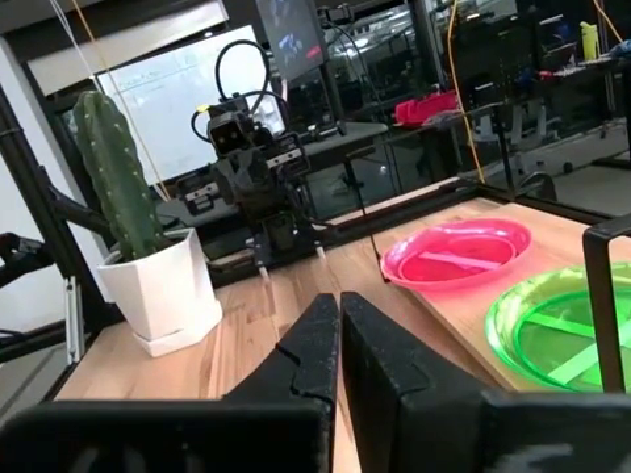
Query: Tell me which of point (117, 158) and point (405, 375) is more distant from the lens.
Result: It's point (117, 158).
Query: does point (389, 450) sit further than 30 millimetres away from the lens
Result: Yes.
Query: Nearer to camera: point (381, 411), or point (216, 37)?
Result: Point (381, 411) is in front.
